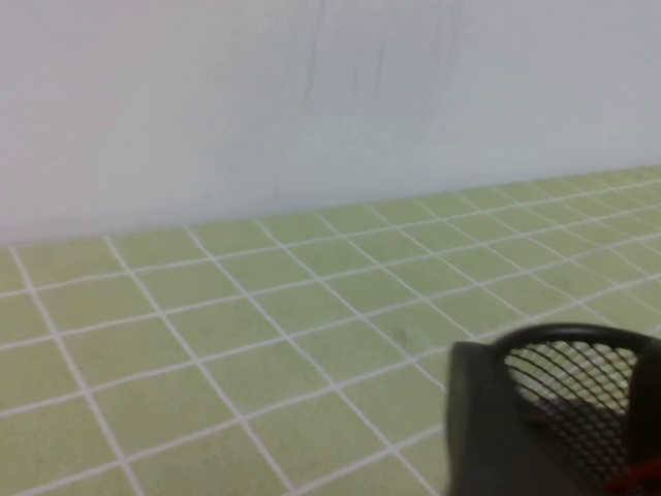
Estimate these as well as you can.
How long would a straight line from the spot at column 345, row 446 to the spot at column 363, row 279 be?
A: 9.2 in
B: 5.6 in
Answer: B
What's the range from the camera to the spot at column 253, row 385?
A: 6.3 in
B: 1.9 in
C: 11.5 in
D: 3.5 in
Answer: C
How much farther into the scene does the spot at column 567, row 244 lie than the spot at column 345, row 446?
A: 8.7 in
B: 17.1 in
Answer: A
The spot at column 187, row 347 — depth?
A: 3.0 in
B: 4.7 in
C: 12.2 in
D: 7.6 in
Answer: C
What depth does the camera see the spot at column 42, row 145 at?
A: 9.3 in
B: 13.1 in
Answer: B
What is the true 3D distance from the spot at column 567, row 244 to the spot at column 253, row 385?
A: 16.8 in
B: 12.0 in
Answer: B
Tell me which of the spot at column 363, row 279 and the spot at column 208, row 467 is more distant from the lens.
A: the spot at column 363, row 279
B: the spot at column 208, row 467
Answer: A
how far apart the spot at column 208, row 467 and the spot at column 42, row 145
A: 35.0 in
B: 16.4 in
C: 7.7 in
D: 74.9 in
Answer: C
